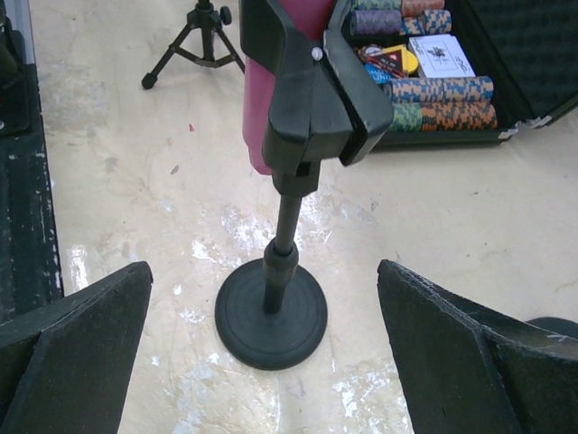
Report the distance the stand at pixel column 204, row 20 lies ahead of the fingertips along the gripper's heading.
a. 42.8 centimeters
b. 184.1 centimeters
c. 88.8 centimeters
a.
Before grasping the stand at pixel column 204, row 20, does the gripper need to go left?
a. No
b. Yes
b.
